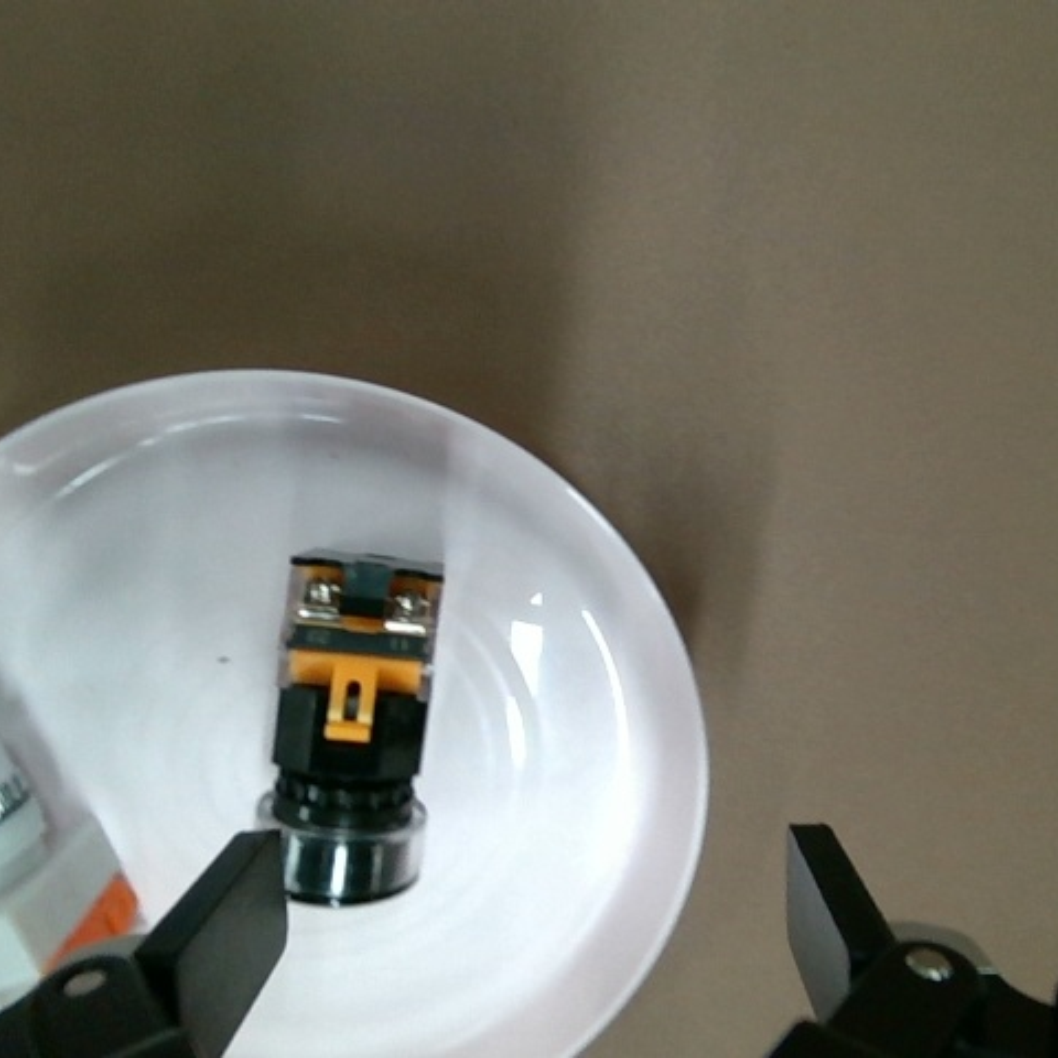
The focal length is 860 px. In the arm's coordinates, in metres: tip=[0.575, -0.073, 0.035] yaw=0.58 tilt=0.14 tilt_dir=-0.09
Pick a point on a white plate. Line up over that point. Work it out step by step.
White plate: pixel (587, 660)
Spot straight below the gripper: (525, 752)
Error right in the image: about 0.015 m
Error up in the image: about 0.023 m
Image right, in the arm's axes = (cos(yaw), sin(yaw)) = (cos(0.58), sin(0.58)) = (0.836, 0.548)
Image up, in the arm's axes = (-sin(yaw), cos(yaw)) = (-0.548, 0.836)
Move = error right * image right + error up * image up = 0.015 * (0.836, 0.548) + 0.023 * (-0.548, 0.836) = (0.000, 0.027) m
New position = tip + move = (0.575, -0.073) + (0.000, 0.027) = (0.575, -0.046) m
Length of the move = sqrt(0.000^2 + 0.027^2) = 0.027 m
Lined up before moving (within 0.02 m)? 0.027 >= 0.02, so no
